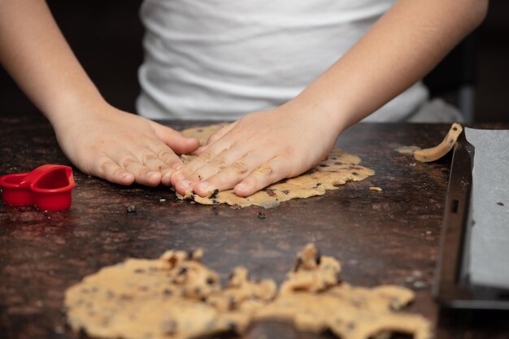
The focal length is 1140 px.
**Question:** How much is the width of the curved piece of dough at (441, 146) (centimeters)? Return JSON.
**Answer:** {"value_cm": 1.1}

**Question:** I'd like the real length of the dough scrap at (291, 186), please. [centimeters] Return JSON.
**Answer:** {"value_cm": 17.1}

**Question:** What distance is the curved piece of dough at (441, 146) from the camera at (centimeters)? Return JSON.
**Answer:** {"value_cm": 102.7}

